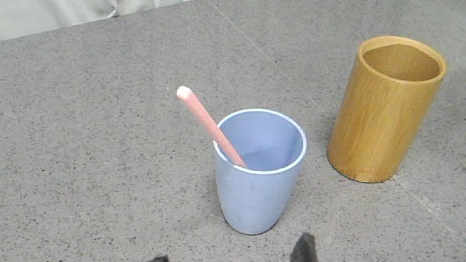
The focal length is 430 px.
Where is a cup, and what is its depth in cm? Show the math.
Pixel: (269, 140)
Edges: (238, 231), (269, 110)
Span in the image = sqrt((269 - 238)^2 + (231 - 110)^2) = 125 px
Physical span: about 11.7 cm
Depth = focal length * physical span / span in the image = 430 * 11.7 / 125 = 40.2 cm
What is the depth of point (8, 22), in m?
0.61
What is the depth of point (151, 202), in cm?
44.3
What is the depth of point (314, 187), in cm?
46.7
